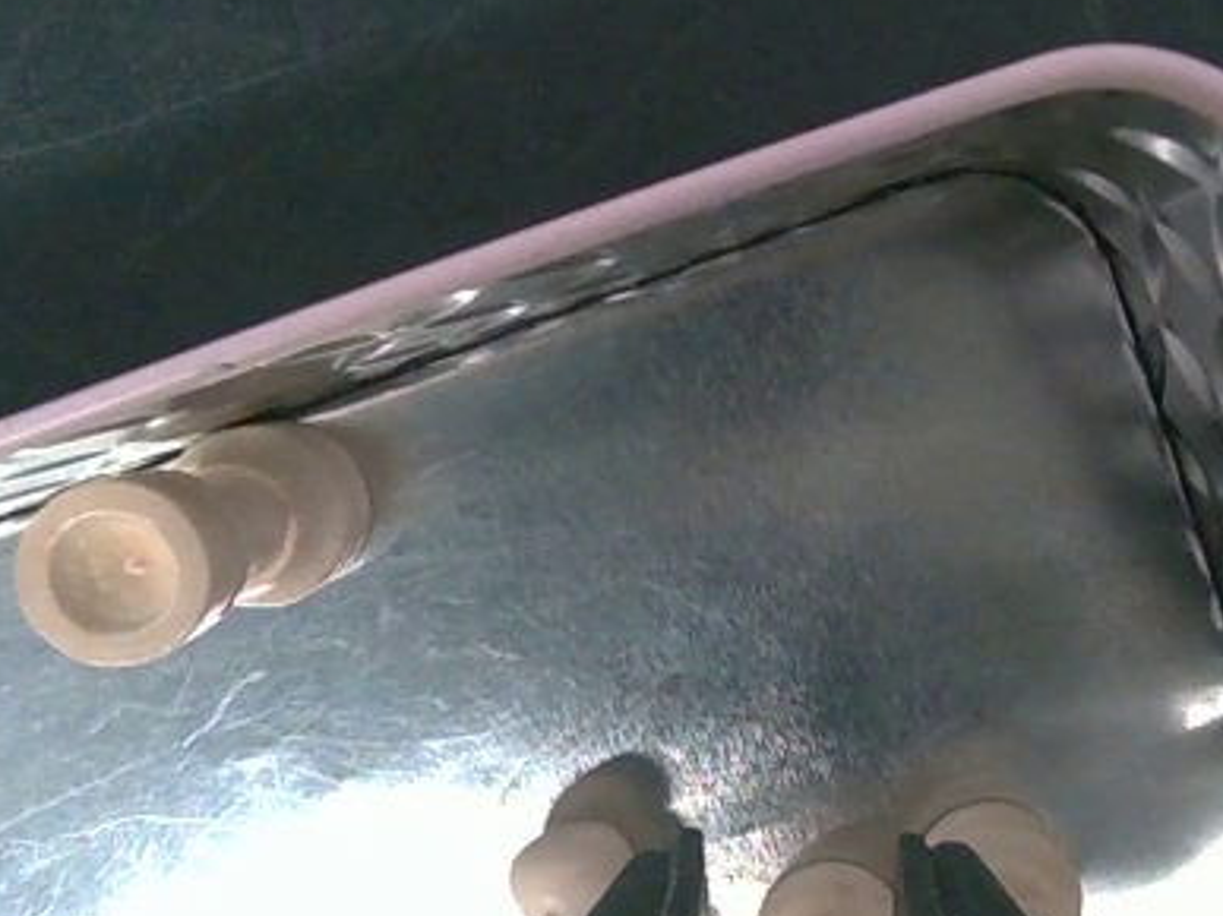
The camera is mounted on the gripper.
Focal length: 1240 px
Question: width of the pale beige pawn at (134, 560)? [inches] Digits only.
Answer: 0.4

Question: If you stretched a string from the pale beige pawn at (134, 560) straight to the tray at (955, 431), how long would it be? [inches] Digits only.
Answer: 2.8

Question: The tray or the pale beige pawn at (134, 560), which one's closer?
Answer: pale beige pawn

